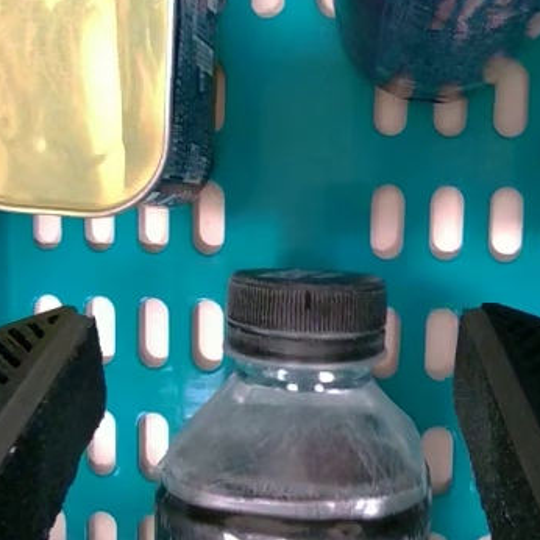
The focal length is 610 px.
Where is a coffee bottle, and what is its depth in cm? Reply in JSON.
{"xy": [291, 442], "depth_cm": 13.2}
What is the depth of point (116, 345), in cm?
19.8
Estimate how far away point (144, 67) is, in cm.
14.0
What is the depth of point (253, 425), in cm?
13.6
